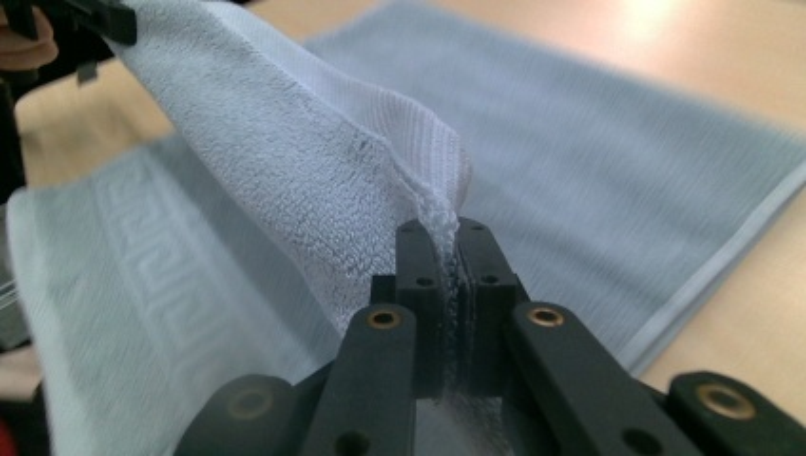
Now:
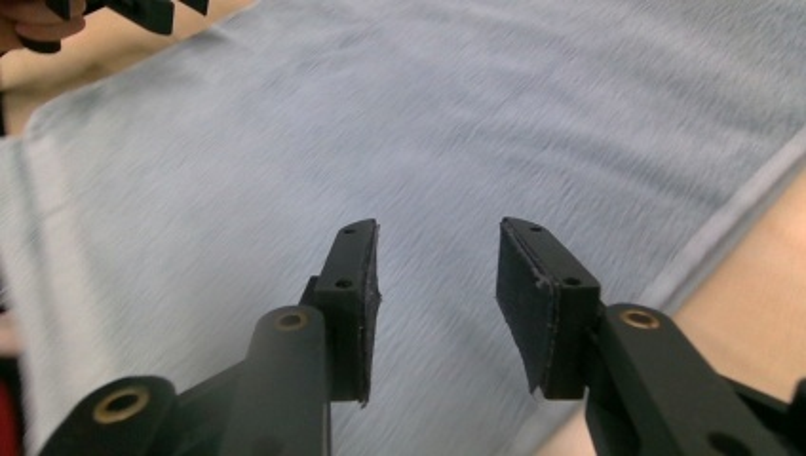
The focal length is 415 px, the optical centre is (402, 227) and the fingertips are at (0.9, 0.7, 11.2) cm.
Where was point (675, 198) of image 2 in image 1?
[625, 294]
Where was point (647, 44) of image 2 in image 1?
[611, 146]
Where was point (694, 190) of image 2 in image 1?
[642, 289]
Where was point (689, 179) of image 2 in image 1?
[637, 278]
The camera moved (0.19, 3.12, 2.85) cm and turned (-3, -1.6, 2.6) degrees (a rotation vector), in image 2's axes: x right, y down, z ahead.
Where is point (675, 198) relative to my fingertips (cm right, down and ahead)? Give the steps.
Same point in image 1: (625, 294)
Lens distortion: small
Without the rotation = (625, 294) rotated by (3, 1.6, -2.6) degrees = (641, 262)
Disparity in y = 262 − 198 = 64 px
Pixels from centre = 262 − 227 = 35 px
Depth = (focal length × move down − pixels from centre × move ahead) ÷ disparity = (415 × 3.12 − 35 × 2.85) ÷ 64 = (1294.8 − 99.75) ÷ 64 = 1195.05 ÷ 64 = 18.7 cm
Right of the camera ≈ 12.5 cm
Down from the camera ≈ -1.3 cm
Offset = (right, down, depth) − fingertips = (12.5, -1.3, 18.7) − (0.9, 0.7, 11.2) = (11.6, -2.0, 7.5) cm
Is that point where the fingertips would close? no
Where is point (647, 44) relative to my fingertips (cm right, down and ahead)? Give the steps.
Same point in image 1: (611, 146)
Lens distortion: small
Without the rotation = (611, 146) rotated by (3, 1.6, -2.6) degrees = (624, 112)
Disparity in y = 112 − 44 = 68 px
Pixels from centre = 112 − 227 = -115 px
Depth = (focal length × move down − pixels from centre × move ahead) ÷ disparity = (415 × 3.12 − (-115) × 2.85) ÷ 68 = (1294.8 − (-327.75)) ÷ 68 = 1622.55 ÷ 68 = 23.9 cm
Right of the camera ≈ 14.3 cm
Down from the camera ≈ -10.6 cm
Offset = (right, down, depth) − fingertips = (14.3, -10.6, 23.9) − (0.9, 0.7, 11.2) = (13.4, -11.3, 12.7) cm
Is that point where the fingertips would close? no
